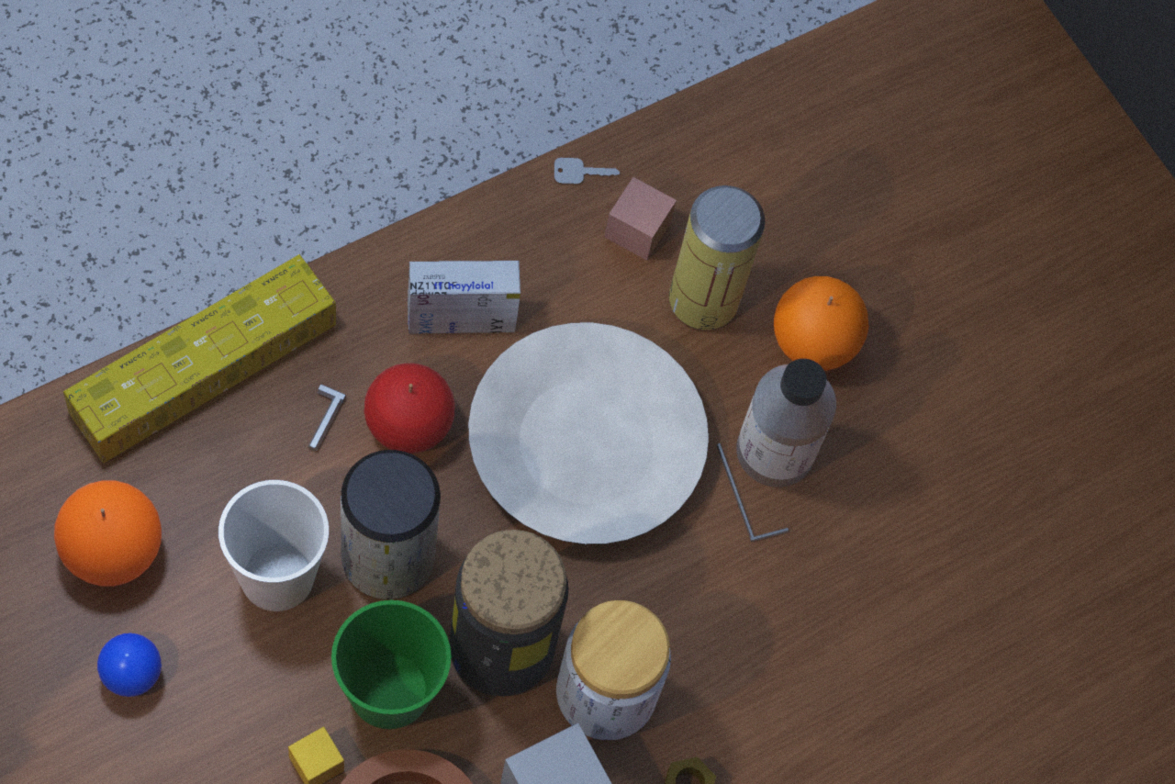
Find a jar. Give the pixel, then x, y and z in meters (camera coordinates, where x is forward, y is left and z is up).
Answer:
[508,612], at (1.580, 0.051, -0.142)

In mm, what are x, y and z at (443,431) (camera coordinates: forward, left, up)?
(1744, 102, -28)

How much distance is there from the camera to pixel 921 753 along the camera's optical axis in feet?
5.633

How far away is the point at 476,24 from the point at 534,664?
1206mm

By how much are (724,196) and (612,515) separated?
9.48 inches

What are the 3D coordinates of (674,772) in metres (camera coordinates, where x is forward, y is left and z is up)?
(1.678, -0.059, -0.259)

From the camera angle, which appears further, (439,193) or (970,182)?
(439,193)

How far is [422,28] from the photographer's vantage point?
2695mm

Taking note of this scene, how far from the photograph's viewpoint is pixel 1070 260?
1889 millimetres

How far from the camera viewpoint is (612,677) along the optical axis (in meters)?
1.609

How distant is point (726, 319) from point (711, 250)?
0.378 feet

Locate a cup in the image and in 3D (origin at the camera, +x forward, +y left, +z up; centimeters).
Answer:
(390, 662), at (170.5, 13.6, -18.7)

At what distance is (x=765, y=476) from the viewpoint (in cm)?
177.7

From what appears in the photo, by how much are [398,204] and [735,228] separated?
36.86 inches

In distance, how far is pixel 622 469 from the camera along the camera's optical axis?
1780mm

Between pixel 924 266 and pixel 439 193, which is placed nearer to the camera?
pixel 924 266

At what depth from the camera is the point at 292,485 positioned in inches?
65.35

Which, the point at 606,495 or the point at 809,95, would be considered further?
the point at 809,95

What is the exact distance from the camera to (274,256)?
2.565 m
